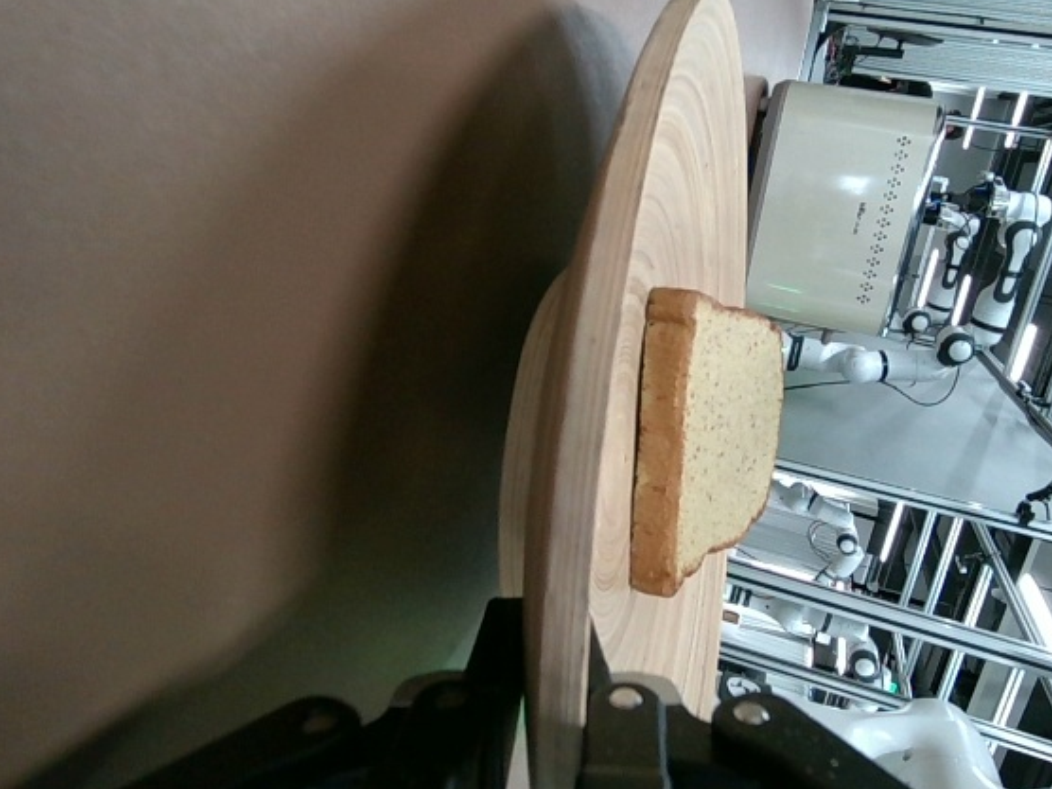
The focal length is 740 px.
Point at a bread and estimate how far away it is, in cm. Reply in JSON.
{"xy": [706, 441], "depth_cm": 19.6}
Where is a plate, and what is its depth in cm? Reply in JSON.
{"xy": [621, 472], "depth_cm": 18.1}
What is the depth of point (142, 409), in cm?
9.2
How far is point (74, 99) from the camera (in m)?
0.075
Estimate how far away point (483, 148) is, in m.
0.168
